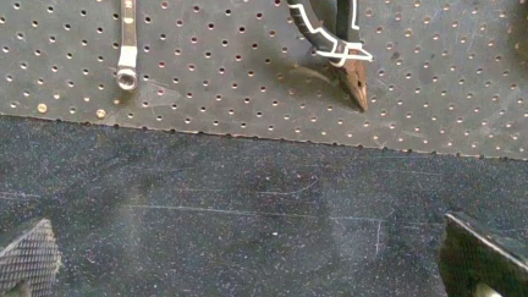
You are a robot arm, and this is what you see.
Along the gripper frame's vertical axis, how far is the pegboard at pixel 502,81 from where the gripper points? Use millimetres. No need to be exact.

76 down

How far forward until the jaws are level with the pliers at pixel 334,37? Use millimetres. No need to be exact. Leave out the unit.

224

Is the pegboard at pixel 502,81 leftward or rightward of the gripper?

right

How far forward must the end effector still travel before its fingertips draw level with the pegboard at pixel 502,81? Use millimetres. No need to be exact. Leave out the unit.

274

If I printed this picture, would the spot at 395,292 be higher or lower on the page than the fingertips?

lower

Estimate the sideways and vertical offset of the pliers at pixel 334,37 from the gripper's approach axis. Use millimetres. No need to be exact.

59 to the right and 21 down

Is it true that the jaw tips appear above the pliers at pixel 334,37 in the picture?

no

